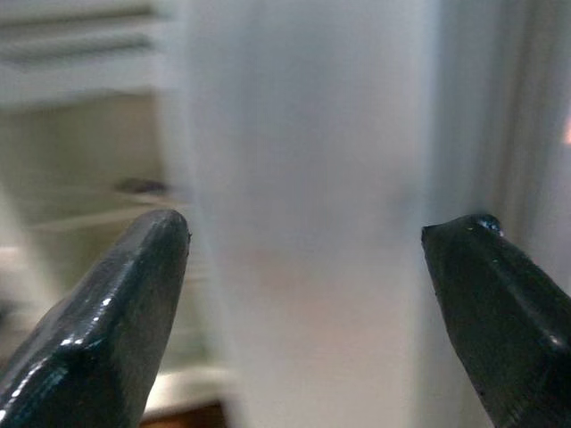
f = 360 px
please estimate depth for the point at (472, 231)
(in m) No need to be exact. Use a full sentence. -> The distance between the lens and the point at (472, 231) is 0.08 metres.
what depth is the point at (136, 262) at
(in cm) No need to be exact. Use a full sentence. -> Relative to the camera, the point at (136, 262) sits at a depth of 7 centimetres.
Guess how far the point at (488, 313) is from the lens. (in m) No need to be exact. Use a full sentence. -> The estimated depth of the point at (488, 313) from the camera is 0.07 metres.
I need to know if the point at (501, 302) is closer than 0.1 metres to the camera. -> Yes.
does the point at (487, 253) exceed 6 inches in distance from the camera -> No.
